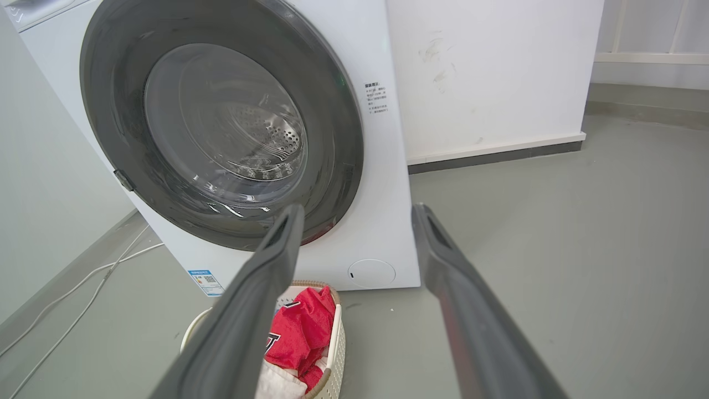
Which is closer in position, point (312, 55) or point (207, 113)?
point (312, 55)

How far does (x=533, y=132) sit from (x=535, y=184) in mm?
223

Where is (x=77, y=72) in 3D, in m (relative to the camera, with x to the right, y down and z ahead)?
(-0.464, -0.210, 0.445)

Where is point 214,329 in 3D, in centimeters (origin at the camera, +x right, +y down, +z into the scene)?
(-3.1, 3.0, 6.2)

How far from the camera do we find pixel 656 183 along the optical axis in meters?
0.793

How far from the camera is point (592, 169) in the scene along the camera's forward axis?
0.915m

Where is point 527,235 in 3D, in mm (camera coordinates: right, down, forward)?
(492, 110, 754)

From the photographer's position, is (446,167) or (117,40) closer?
(117,40)

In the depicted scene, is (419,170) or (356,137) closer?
(356,137)

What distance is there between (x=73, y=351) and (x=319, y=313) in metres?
0.827

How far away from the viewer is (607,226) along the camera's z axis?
0.716 metres

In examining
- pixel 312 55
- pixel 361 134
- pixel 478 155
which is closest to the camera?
pixel 312 55

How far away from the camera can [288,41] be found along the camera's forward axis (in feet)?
1.150

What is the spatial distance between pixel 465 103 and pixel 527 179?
0.347 metres

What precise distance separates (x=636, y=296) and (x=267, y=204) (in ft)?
2.644

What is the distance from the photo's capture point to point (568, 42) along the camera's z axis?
2.772 feet

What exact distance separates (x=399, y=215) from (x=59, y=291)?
4.375 feet

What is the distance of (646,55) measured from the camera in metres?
1.135

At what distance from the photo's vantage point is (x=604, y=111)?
47.64 inches

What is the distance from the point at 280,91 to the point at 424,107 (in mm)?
690

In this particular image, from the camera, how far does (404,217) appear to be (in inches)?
21.42

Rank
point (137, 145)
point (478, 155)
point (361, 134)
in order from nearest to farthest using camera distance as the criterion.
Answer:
point (361, 134) < point (137, 145) < point (478, 155)

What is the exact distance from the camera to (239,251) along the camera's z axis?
656mm
